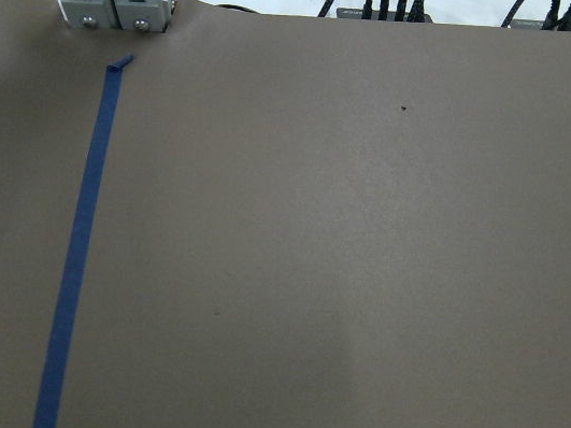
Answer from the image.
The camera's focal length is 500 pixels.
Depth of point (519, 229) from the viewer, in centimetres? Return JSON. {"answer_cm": 28.7}
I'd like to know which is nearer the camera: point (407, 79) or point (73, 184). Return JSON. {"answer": "point (73, 184)"}
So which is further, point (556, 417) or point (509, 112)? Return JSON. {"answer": "point (509, 112)"}
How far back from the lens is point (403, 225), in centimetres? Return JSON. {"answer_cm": 28.3}
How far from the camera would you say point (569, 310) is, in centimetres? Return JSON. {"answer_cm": 26.7}
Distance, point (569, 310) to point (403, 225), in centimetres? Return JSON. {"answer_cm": 9.9}
